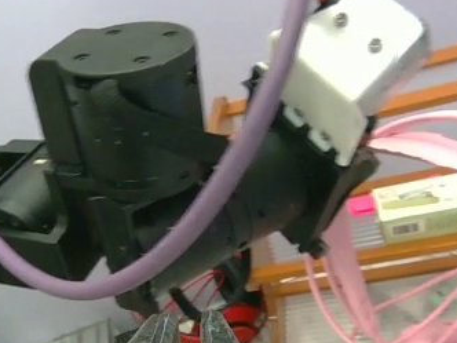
Sweeping sideways from the photo's centre, which direction gets you to the rack located at (399,255) before you hit the edge, right or left?
[a] left [b] right
b

If this image were projected onto a see-through screen, is the small box located at (442,205) on the right or left for viewers behind the screen?
[a] right [b] left
b

Taking max over x of the image's centre point and the small box located at (442,205), which would be picked, the object or the centre?
[a] the centre [b] the object
b

